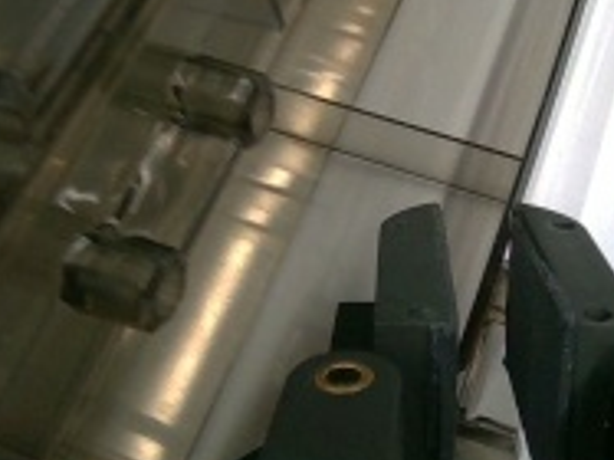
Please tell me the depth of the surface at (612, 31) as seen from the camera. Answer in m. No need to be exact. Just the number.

0.15

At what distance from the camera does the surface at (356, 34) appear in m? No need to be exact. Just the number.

0.16

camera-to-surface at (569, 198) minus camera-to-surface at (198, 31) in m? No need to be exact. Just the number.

0.04

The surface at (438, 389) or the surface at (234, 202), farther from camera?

surface at (234, 202)

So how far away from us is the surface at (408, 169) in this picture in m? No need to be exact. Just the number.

0.14

